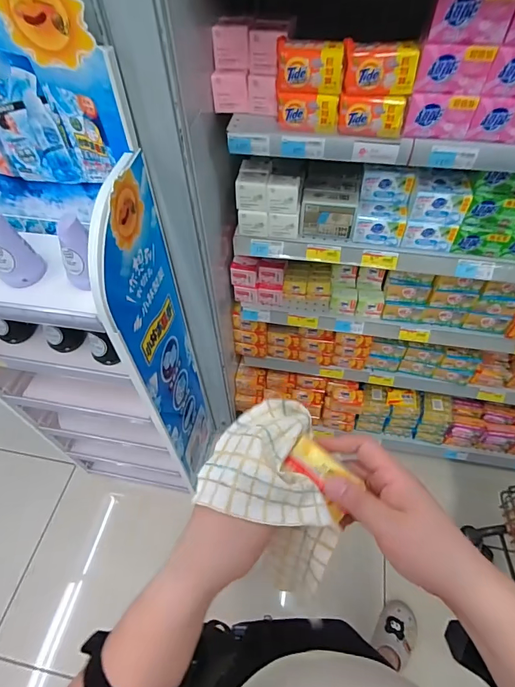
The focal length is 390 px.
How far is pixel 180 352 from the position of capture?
0.99m

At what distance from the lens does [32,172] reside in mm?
697

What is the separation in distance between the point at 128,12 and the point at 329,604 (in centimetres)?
153.6

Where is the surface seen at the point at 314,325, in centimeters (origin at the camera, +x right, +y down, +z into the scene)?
(16.2, -5.1, 110.5)

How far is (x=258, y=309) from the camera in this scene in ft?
3.65

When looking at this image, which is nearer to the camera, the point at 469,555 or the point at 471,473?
the point at 469,555

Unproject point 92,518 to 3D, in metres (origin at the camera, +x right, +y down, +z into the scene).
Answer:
(-0.620, 0.659, 1.452)

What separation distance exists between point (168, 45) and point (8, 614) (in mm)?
1579

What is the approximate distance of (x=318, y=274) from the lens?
1.09 m

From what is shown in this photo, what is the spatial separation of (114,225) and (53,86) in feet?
0.72

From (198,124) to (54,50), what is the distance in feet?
0.75

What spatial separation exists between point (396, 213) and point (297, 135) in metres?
0.28

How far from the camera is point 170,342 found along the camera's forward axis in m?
0.91

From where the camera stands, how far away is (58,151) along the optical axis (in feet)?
2.15

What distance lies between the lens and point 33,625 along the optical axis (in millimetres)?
1255

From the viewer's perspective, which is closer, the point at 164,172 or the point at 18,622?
the point at 164,172

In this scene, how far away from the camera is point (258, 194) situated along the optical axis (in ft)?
2.78

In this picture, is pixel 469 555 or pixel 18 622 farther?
pixel 18 622

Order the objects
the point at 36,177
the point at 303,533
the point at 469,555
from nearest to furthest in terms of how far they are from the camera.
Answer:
the point at 469,555, the point at 303,533, the point at 36,177

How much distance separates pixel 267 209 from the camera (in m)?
0.87

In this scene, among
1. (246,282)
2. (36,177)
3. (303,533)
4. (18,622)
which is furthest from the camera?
(18,622)

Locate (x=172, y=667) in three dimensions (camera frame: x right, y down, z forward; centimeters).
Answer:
(-6.3, 23.7, 28.3)

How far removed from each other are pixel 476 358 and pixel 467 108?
75.1 centimetres
